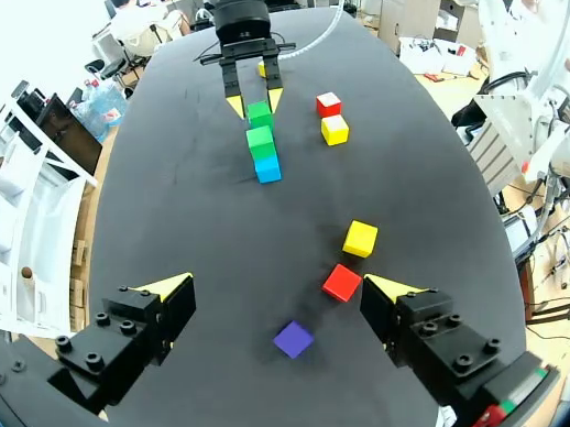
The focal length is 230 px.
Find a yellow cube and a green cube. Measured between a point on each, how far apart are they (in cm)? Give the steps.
Yellow cube: pixel (360, 240), depth ≈ 23.8 cm
Green cube: pixel (260, 139), depth ≈ 28.3 cm
Offset in the image plane ≈ 16.3 cm
Depth offset = 28.3 − 23.8 = 4.5 cm
Straight-line distance = √(offset in the image plane² + depth offset²) = √(16.3² + 4.5²) = 16.9 cm
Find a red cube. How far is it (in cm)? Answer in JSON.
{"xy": [340, 284], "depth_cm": 22.0}
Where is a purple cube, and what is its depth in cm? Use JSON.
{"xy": [294, 339], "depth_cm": 19.9}
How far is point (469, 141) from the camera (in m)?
0.789
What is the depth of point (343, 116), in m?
0.360
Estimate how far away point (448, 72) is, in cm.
151.9
